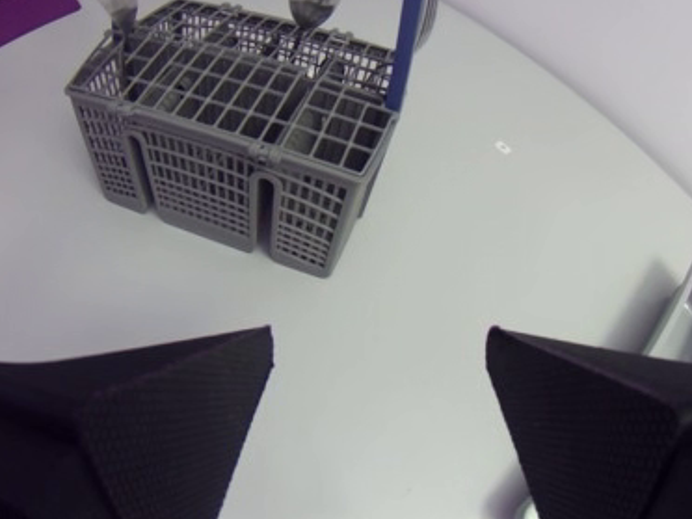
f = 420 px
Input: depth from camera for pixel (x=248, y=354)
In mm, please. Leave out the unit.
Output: 95
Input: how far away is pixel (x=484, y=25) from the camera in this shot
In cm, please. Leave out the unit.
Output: 64.2
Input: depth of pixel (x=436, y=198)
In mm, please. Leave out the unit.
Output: 391
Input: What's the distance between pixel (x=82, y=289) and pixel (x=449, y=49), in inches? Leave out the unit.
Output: 22.0
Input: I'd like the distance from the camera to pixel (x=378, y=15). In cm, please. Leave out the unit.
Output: 57.4
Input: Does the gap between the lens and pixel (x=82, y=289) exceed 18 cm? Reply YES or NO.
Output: YES
